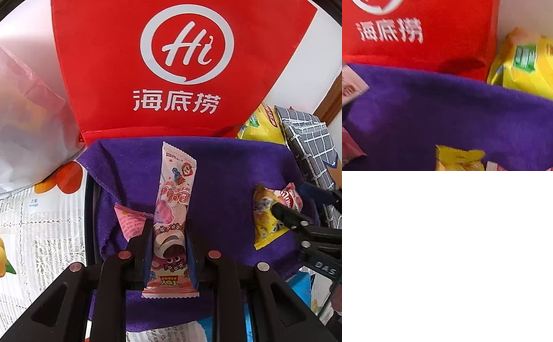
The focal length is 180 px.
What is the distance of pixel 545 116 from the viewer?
0.16 metres

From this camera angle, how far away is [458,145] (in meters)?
0.17

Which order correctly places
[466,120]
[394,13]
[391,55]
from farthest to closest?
[391,55] > [466,120] > [394,13]

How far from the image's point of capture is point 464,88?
0.622 feet

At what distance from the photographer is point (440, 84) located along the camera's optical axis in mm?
199

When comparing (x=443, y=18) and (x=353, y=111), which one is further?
(x=353, y=111)

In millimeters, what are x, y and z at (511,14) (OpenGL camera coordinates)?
(90, 114, -243)

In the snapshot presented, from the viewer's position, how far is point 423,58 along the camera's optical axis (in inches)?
7.72

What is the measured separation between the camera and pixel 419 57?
0.20 meters

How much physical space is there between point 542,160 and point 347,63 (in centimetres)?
29.4

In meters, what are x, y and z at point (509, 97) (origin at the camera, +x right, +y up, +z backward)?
(0.064, -0.011, -0.175)

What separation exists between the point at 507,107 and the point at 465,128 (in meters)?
0.05

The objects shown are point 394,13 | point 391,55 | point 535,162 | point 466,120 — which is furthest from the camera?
point 391,55

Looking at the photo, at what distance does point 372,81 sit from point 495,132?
0.18 meters

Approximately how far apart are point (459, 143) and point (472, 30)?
0.11 metres

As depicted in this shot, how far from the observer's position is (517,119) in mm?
173

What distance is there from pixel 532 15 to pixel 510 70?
0.383 ft

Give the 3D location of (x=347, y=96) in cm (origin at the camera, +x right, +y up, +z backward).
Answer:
(-9.5, -0.4, -14.9)

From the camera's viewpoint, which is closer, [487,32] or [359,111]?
[487,32]

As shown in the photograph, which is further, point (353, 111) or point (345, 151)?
point (353, 111)

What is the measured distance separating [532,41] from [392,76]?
0.604 feet

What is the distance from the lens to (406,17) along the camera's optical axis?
0.538ft

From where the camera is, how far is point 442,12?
0.486 ft
